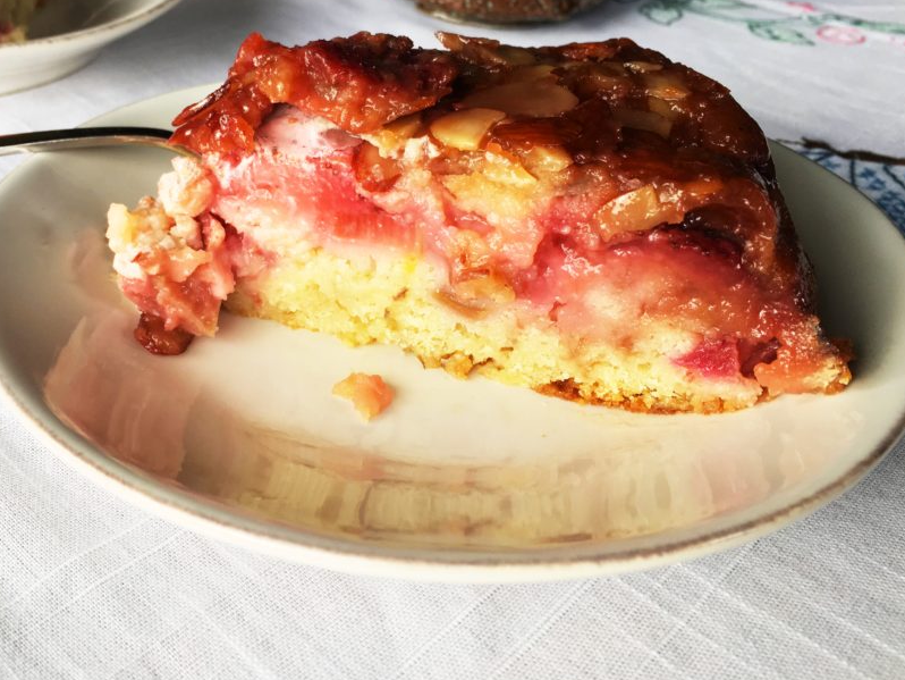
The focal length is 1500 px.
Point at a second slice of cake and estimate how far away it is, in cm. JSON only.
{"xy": [487, 219], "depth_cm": 23.7}
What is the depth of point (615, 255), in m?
0.233
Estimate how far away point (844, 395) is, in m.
0.220
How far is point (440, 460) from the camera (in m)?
0.224
